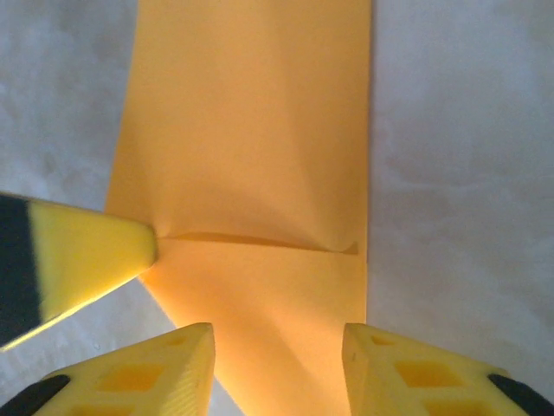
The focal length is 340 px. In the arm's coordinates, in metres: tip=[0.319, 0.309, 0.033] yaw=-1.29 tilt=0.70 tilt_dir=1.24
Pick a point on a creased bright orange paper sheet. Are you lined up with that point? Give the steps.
Creased bright orange paper sheet: pixel (241, 158)
Where the gripper would land if lowered vertically: (318, 315)
Error right in the picture ≈ -0.031 m
Error up in the picture ≈ 0.053 m
Picture right, in the arm's axes = (cos(yaw), sin(yaw)) = (cos(-1.29), sin(-1.29)) = (0.277, -0.961)
Picture up, in the arm's axes = (-sin(yaw), cos(yaw)) = (0.961, 0.277)
Move = error right × picture right + error up × picture up = -0.031 × (0.277, -0.961) + 0.053 × (0.961, 0.277) = (0.042, 0.044) m
Goal = tip + move = (0.319, 0.309) + (0.042, 0.044) = (0.361, 0.353) m
Length of the move = √(0.042² + 0.044²) = 0.061 m
Lined up (within 0.02 m)? 0.061 ≥ 0.02, so no
